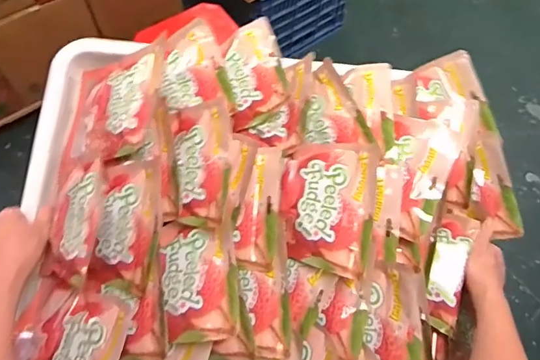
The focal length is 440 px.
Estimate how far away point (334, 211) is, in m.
0.537
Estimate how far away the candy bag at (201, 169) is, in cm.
55.0
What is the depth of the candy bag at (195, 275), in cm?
51.6
